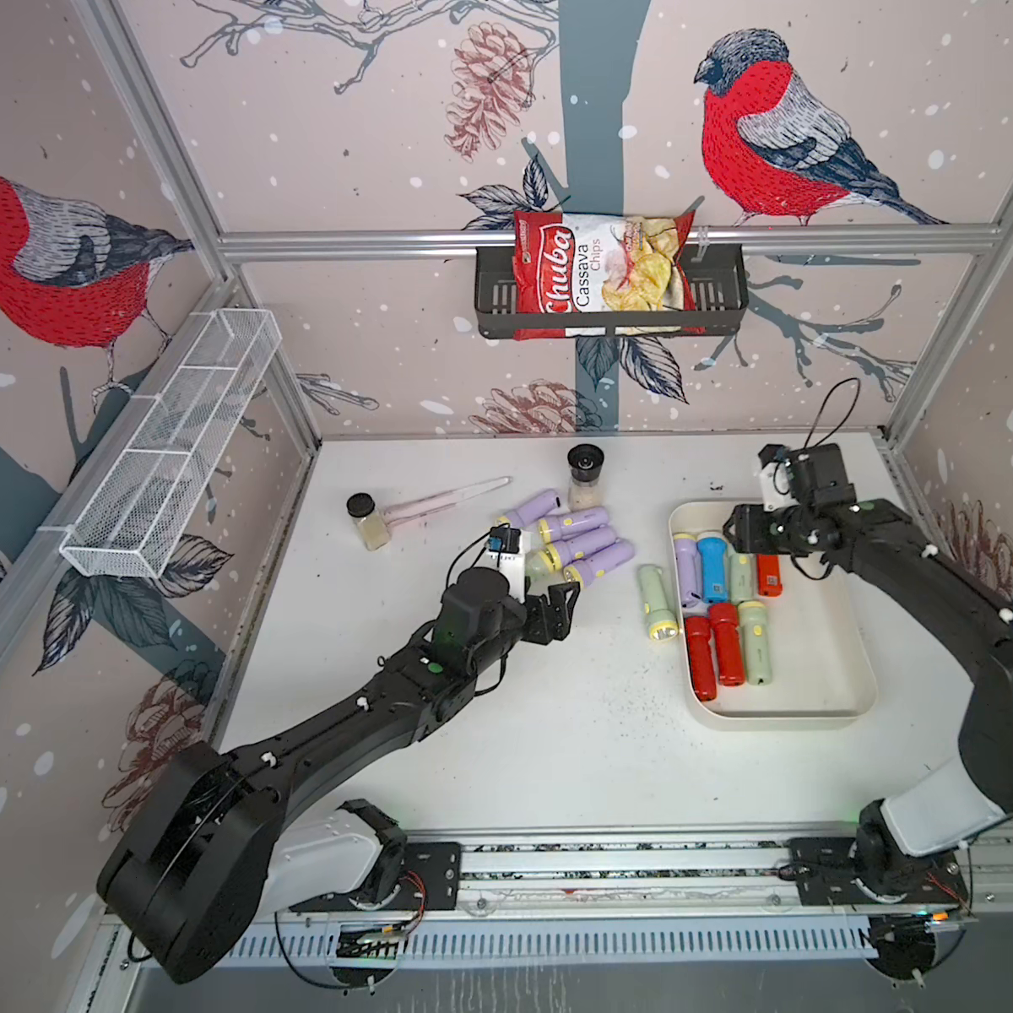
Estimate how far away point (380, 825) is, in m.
0.659
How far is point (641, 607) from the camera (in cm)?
97.4
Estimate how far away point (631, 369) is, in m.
1.179
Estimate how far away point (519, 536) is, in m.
0.756
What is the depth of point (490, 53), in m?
0.792
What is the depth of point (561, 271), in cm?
88.6
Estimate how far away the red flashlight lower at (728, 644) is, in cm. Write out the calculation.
Edges: (724, 603), (732, 686)
True size ≈ 12.3 cm
Size in pixels = sqrt((732 - 724)^2 + (686 - 603)^2) = 83 px
Focal length ≈ 610 px
Depth = focal length * true size / size in pixels = 610 * 12.3 / 83 = 90.4 cm
